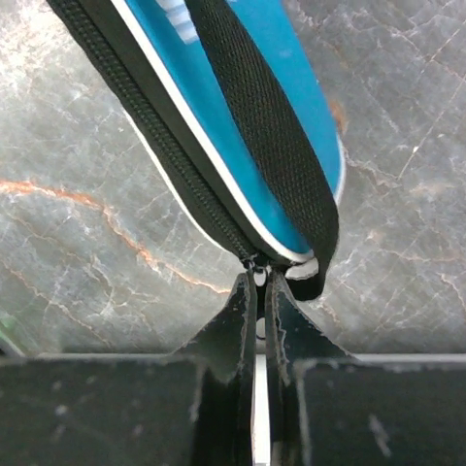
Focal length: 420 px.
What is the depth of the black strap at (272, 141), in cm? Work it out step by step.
Physical span: about 2.0 cm
Opposite edges: (249, 150), (303, 130)
Span in pixels = sqrt((303 - 249)^2 + (150 - 130)^2) = 58 px
Distance from the camera = focal length * physical span / span in pixels = 420 * 2.0 / 58 = 14.5 cm
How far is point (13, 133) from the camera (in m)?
0.251
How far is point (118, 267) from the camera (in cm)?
27.9
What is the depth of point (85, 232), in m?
0.271
